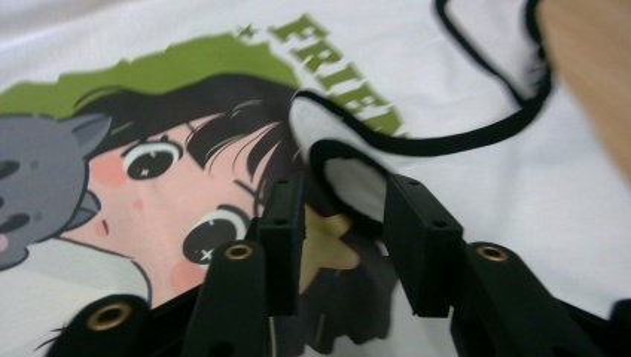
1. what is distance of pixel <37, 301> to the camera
10.4 cm.
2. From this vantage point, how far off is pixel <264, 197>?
13.0 cm.
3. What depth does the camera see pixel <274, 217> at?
7.7 cm.
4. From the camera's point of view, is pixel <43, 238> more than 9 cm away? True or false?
True.
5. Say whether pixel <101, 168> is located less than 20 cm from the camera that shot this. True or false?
True.
